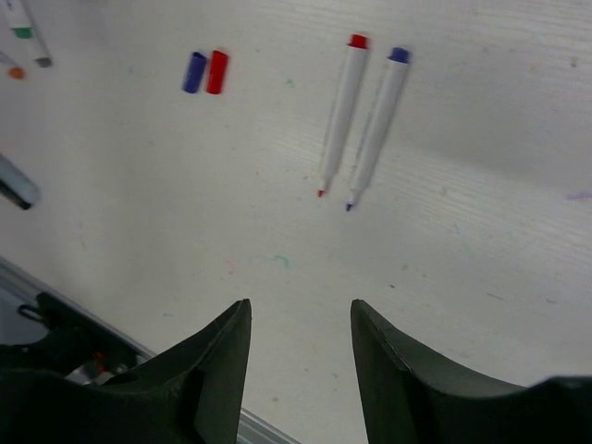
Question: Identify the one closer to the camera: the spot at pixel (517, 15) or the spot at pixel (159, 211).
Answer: spot at pixel (517, 15)

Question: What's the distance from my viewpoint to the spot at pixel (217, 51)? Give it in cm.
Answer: 27.2

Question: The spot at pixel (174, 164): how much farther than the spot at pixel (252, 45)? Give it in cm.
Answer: 7.8

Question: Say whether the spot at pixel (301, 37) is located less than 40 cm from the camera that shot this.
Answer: yes

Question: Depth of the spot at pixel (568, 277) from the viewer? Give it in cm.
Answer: 22.4

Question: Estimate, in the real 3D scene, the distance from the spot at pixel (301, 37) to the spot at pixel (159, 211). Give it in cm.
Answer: 22.4

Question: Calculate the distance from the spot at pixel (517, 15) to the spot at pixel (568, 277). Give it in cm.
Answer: 15.6

